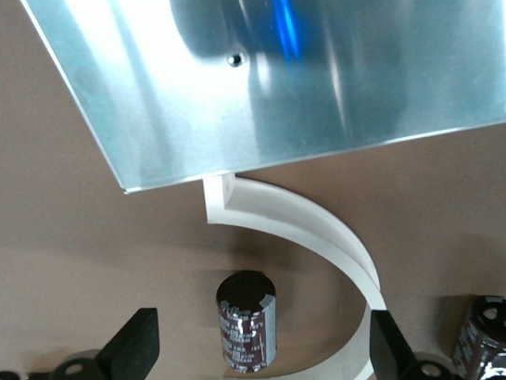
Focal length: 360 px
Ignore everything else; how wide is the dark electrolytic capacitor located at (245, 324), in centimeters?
Looks like 2.8 cm.

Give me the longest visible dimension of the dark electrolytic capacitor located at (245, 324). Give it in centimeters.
Roughly 5.4 cm at its longest.

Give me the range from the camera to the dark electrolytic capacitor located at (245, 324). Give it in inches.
6.7 in.

